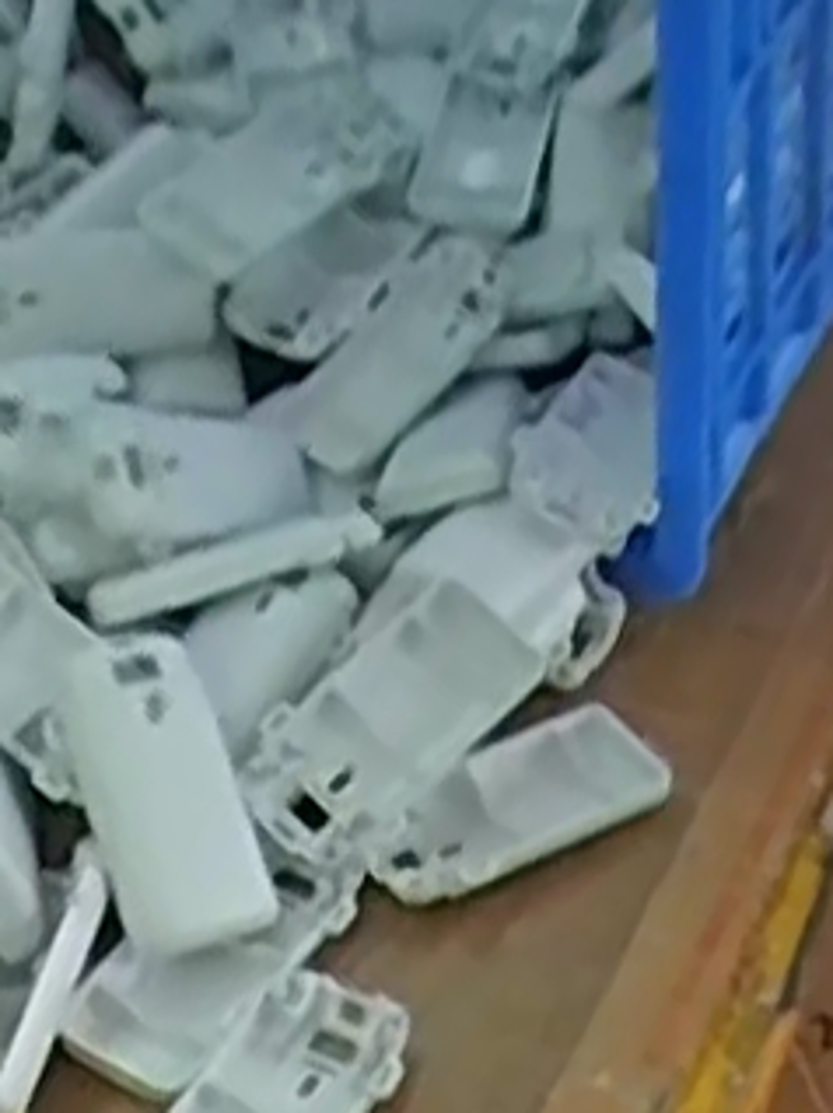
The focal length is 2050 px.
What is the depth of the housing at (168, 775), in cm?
59.4
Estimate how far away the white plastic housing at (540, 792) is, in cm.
63.3
